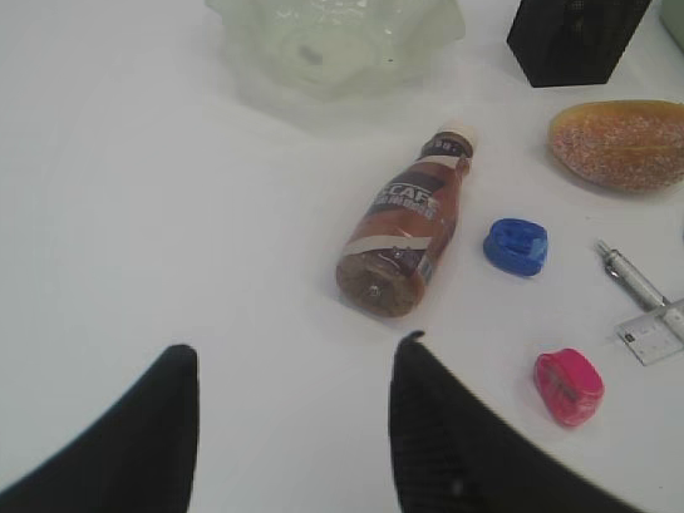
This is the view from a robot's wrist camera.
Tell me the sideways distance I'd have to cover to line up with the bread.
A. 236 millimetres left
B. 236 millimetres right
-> B
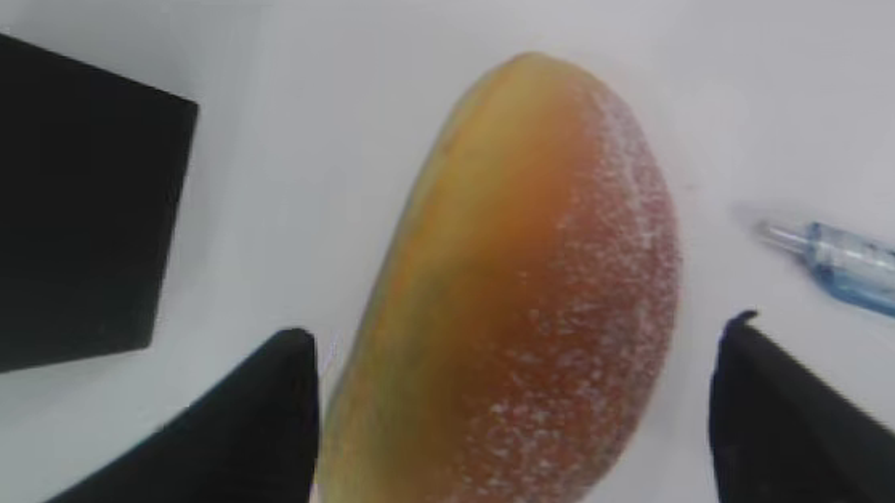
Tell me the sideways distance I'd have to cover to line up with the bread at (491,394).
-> 4 millimetres left
